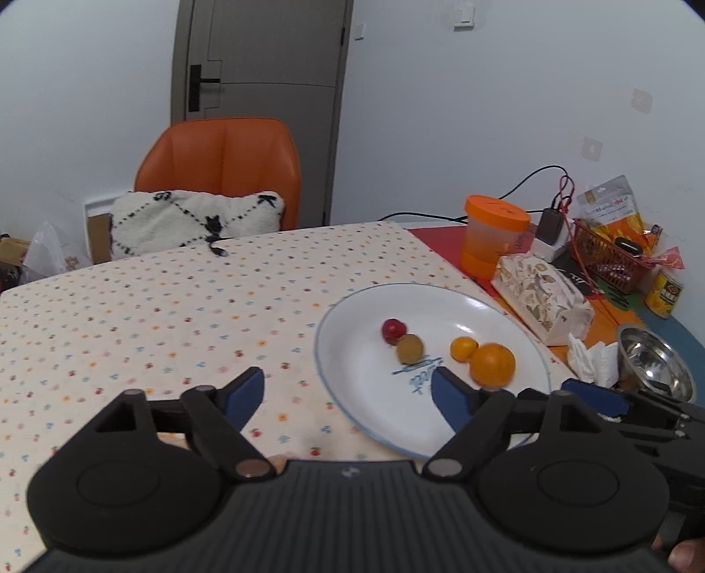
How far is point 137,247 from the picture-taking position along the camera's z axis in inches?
26.39

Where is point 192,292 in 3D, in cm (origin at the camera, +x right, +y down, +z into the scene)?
(-18.6, -0.3, 35.6)

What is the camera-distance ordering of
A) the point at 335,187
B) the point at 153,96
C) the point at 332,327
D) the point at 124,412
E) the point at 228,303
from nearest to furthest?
1. the point at 124,412
2. the point at 332,327
3. the point at 228,303
4. the point at 153,96
5. the point at 335,187

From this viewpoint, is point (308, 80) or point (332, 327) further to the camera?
point (308, 80)

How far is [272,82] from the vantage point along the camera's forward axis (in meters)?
1.34

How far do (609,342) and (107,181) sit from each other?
6.033 feet

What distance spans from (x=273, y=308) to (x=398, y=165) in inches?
44.16

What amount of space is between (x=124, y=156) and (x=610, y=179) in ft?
5.92

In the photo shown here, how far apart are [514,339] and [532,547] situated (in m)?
0.29

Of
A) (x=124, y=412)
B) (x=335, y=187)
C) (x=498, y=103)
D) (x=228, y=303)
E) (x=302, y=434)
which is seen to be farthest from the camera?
(x=335, y=187)

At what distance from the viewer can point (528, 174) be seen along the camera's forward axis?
78.3cm

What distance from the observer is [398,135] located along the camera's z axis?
1237 millimetres

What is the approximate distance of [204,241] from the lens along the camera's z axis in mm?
729

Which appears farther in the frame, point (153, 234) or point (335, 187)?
point (335, 187)

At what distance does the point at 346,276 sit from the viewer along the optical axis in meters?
0.42

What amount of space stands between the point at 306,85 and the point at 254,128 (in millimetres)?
876

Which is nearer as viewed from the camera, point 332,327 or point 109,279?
point 332,327

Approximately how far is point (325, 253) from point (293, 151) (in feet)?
1.49

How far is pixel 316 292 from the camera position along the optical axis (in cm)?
38.0

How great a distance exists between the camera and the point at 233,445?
0.07 meters

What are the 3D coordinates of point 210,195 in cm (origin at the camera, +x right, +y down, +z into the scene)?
(-35.3, -25.1, 75.2)

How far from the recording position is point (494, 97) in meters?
0.80

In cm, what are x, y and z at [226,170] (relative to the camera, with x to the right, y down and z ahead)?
(-34.2, -34.4, 81.9)
